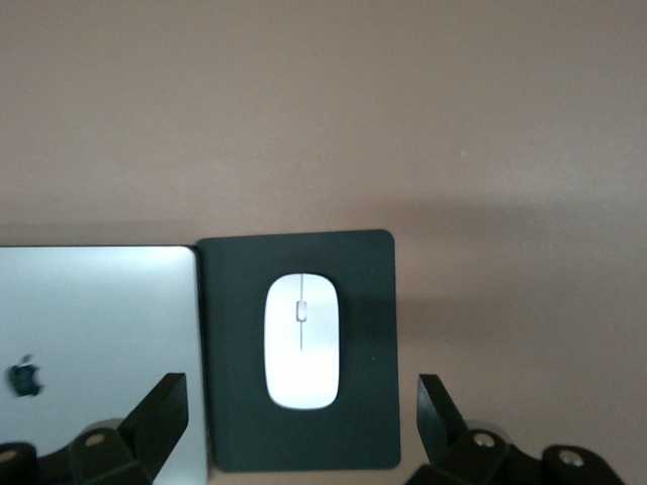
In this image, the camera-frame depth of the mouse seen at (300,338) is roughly thirty-one centimetres.
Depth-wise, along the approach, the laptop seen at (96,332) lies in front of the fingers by fifteen centimetres.
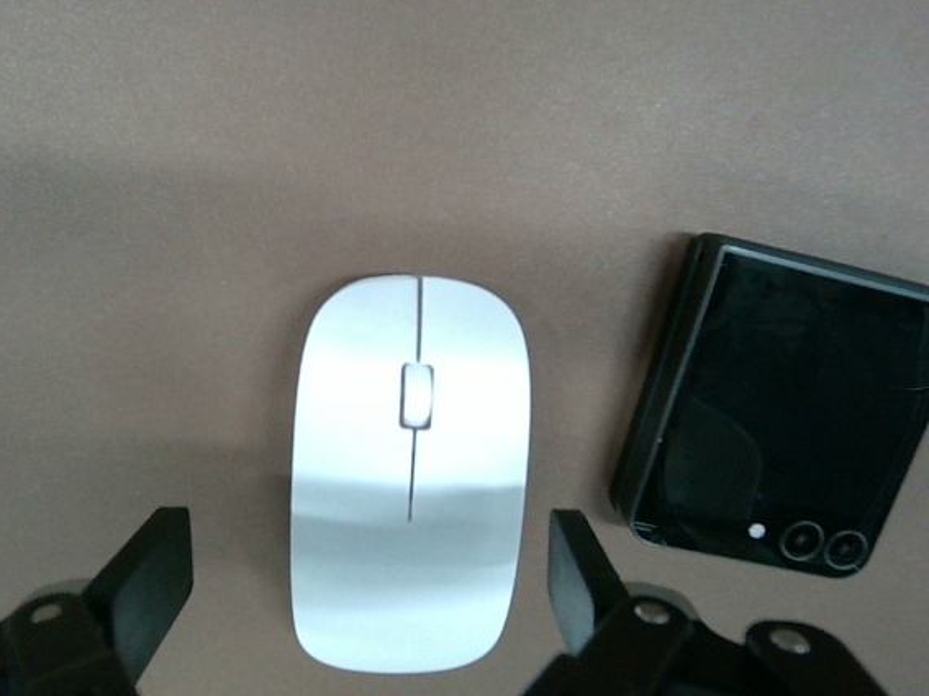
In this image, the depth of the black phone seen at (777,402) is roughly sixteen centimetres.
